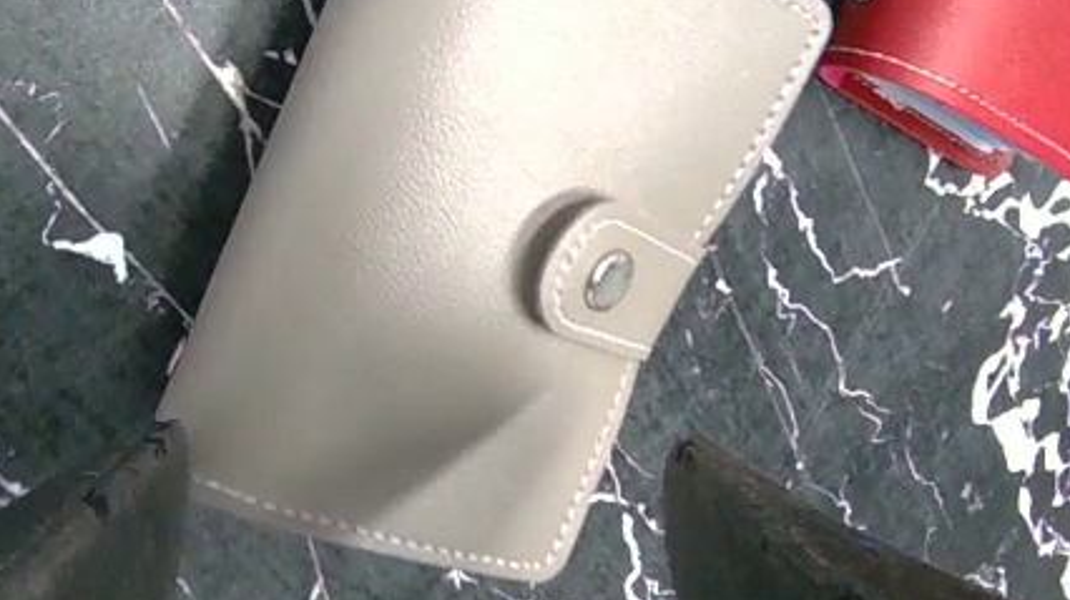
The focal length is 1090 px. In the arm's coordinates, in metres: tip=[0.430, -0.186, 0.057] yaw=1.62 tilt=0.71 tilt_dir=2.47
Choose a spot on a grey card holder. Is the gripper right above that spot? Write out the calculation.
Grey card holder: at (563, 46)
Going straight down, the gripper lands at: (389, 422)
Error right in the picture ≈ 0.027 m
Error up in the picture ≈ 0.052 m
Picture right, in the arm's axes = (cos(yaw), sin(yaw)) = (cos(1.62), sin(1.62)) = (-0.049, 0.999)
Picture up, in the arm's axes = (-sin(yaw), cos(yaw)) = (-0.999, -0.049)
Move = error right · picture right + error up · picture up = 0.027 · (-0.049, 0.999) + 0.052 · (-0.999, -0.049) = (-0.053, 0.024) m
New position = tip + move = (0.430, -0.186) + (-0.053, 0.024) = (0.377, -0.162) m
Length of the move = √((-0.053)² + 0.024²) = 0.058 m
Lined up (within 0.02 m)? 0.058 ≥ 0.02, so no
